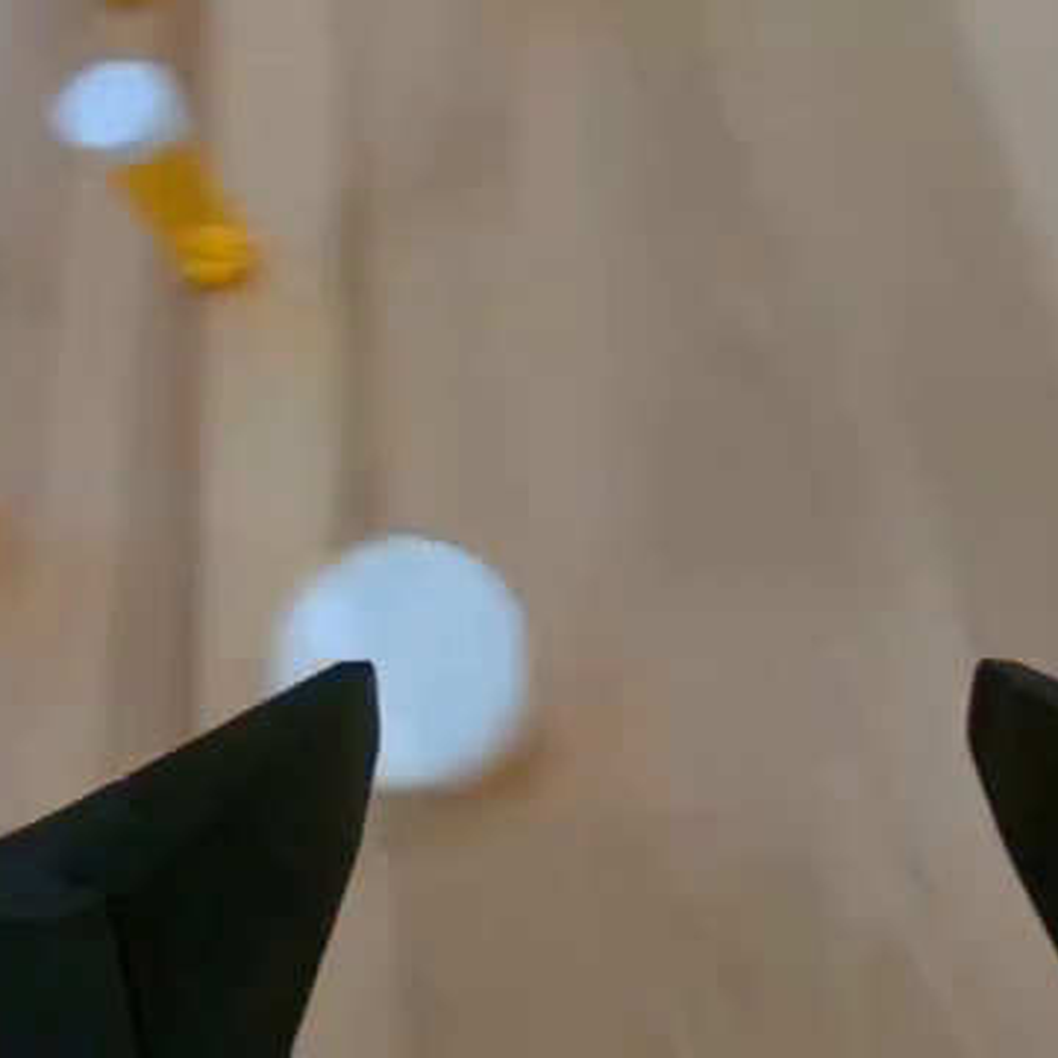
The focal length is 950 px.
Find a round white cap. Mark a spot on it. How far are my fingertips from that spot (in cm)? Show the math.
Where the fingertips would meet: pixel (674, 692), depth ≈ 10.9 cm
Round white cap: pixel (121, 113), depth ≈ 22.3 cm
Ahead = object depth - fingertip depth = 22.3 - 10.9 = 11.4 cm
Right of the fingertips ≈ -11.9 cm
Down from the fingertips ≈ -11.7 cm
Straight-line distance = √(ahead² + right² + down²) = √(11.4² + (-11.9)² + (-11.7)²) = 20.2 cm
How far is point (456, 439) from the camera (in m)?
0.25
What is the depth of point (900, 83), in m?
0.28
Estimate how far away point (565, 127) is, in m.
0.29
